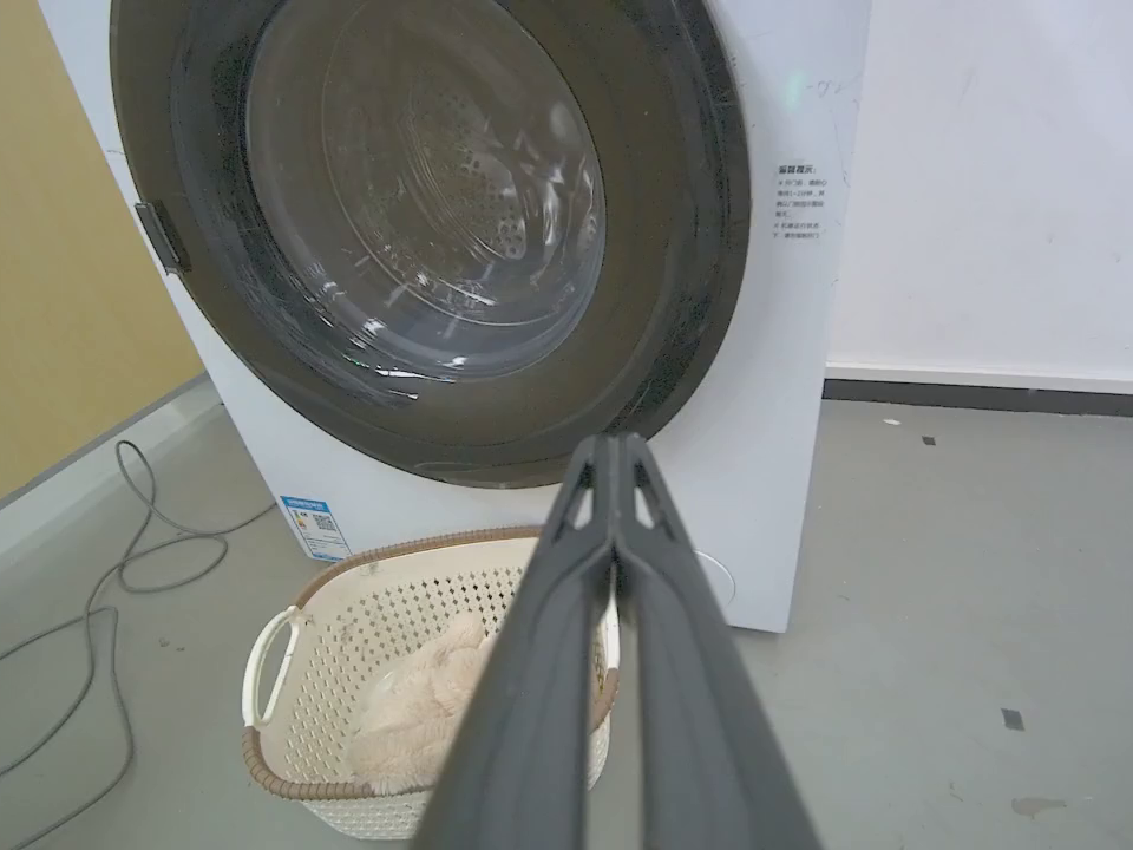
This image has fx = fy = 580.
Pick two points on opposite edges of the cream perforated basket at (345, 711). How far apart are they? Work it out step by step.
Actual span ≈ 25.0 cm
Opposite edges: (306, 805), (417, 541)
Span in pixels = sqrt((417 - 306)^2 + (805 - 541)^2) = 286 px
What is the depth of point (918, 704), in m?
0.578
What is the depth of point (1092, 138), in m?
0.724
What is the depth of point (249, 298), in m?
0.511
